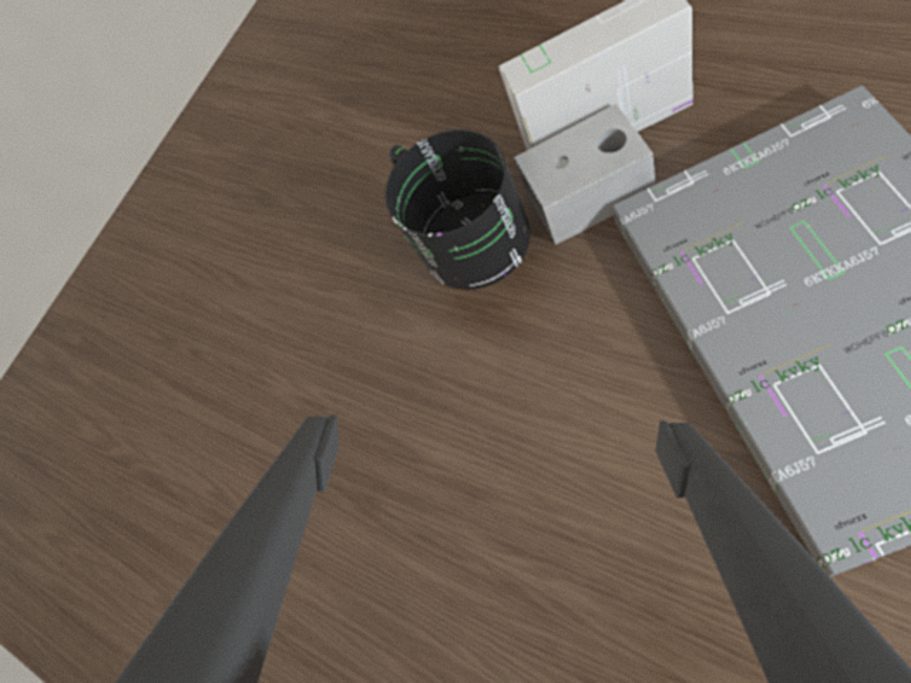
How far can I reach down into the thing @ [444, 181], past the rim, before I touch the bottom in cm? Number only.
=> 6.9
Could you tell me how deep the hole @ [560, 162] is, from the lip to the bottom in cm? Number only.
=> 0.4
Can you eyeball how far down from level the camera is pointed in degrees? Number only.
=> 60
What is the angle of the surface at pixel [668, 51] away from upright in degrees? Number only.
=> 0
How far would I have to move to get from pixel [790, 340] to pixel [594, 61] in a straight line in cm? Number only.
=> 20.3
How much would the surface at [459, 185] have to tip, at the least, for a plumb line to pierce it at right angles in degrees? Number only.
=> 90
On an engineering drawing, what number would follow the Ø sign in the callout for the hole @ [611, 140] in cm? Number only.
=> 2.0
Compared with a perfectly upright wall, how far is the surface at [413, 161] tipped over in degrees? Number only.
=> 0
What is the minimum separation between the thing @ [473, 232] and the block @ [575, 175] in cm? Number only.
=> 0.8
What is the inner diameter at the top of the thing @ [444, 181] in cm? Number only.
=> 7.8
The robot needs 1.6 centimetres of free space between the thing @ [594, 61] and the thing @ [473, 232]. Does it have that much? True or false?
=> true
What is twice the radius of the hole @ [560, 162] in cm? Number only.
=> 1.1
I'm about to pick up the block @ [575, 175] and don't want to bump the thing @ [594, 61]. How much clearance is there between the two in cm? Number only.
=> 0.5
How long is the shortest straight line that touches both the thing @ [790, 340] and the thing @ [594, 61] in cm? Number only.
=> 6.1
